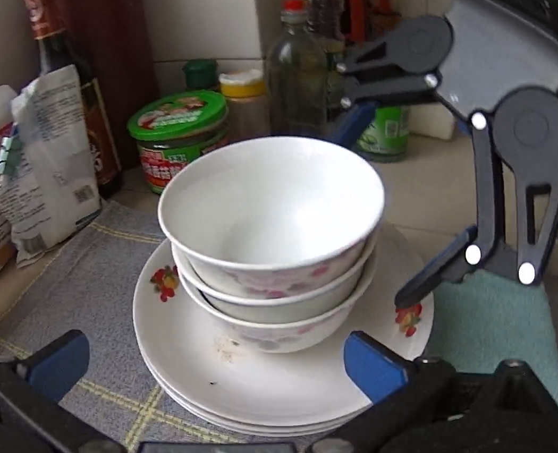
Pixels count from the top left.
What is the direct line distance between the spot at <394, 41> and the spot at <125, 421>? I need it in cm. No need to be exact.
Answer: 28 centimeters
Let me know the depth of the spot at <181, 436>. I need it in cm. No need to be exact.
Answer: 20 centimeters
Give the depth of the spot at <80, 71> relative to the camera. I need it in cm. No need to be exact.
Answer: 33 centimeters
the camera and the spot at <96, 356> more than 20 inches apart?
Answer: no
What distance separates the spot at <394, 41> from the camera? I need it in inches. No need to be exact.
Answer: 8 inches
